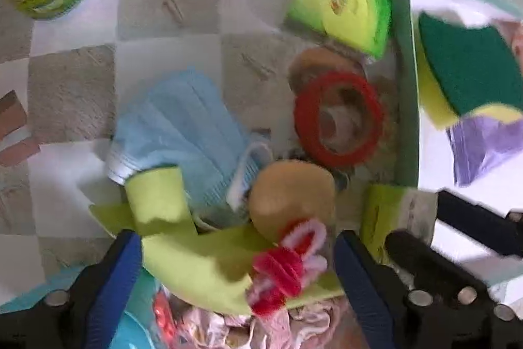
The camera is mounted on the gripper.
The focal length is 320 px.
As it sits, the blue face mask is 24 millimeters tall.
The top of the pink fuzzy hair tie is 58 millimeters above the table.
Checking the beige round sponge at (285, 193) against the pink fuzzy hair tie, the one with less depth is the pink fuzzy hair tie.
